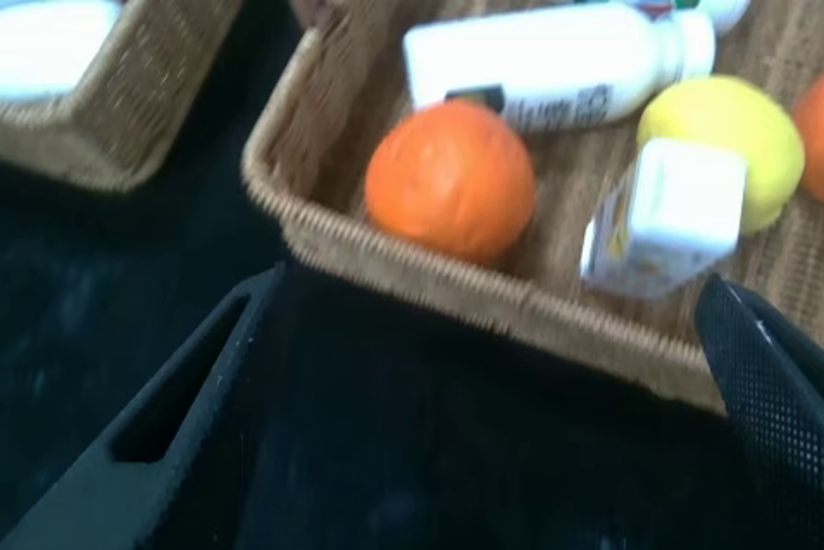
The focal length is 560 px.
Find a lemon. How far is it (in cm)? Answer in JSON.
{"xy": [711, 111], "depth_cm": 24.7}
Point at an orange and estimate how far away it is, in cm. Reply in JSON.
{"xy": [450, 192], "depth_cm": 22.5}
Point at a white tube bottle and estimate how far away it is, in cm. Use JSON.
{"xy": [562, 66], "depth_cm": 26.2}
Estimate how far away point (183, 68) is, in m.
0.302
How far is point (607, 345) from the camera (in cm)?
24.6
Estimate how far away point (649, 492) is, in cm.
26.9
